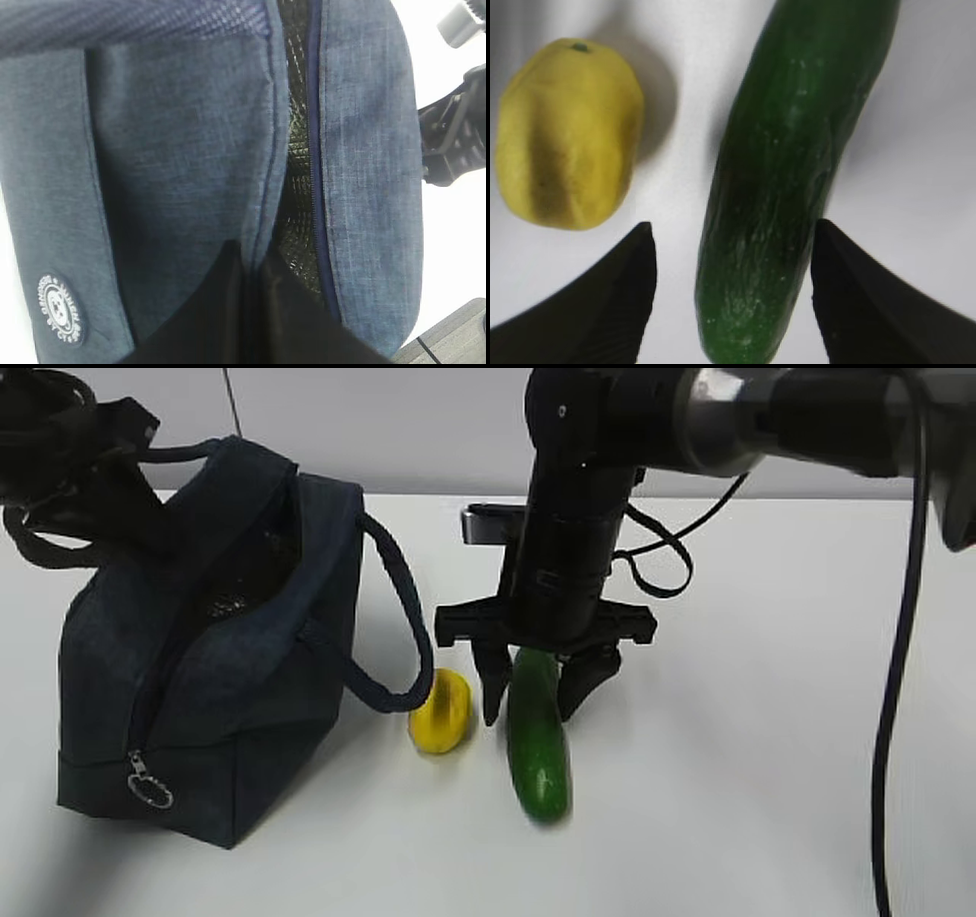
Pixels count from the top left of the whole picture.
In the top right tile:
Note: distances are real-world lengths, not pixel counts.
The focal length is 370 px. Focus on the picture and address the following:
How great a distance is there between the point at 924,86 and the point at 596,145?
10.9cm

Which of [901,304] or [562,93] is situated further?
[562,93]

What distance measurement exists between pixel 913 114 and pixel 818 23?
2.37 inches

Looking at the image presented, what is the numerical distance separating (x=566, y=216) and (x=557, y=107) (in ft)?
0.121

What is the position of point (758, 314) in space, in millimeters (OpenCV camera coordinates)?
(7, 45, 114)

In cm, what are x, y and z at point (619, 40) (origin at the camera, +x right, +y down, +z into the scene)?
(-4.2, -4.7, 13.8)

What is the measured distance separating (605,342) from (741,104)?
6.8 cm

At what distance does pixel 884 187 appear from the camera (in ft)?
0.477

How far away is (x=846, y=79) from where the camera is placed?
9.7 centimetres

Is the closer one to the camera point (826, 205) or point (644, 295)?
point (644, 295)

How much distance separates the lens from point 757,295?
0.112 m

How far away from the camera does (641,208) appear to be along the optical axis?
0.552ft

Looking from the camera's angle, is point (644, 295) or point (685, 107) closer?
point (644, 295)

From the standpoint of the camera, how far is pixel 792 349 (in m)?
0.190

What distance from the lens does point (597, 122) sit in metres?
0.111

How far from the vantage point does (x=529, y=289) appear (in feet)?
0.668

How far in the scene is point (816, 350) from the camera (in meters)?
0.187
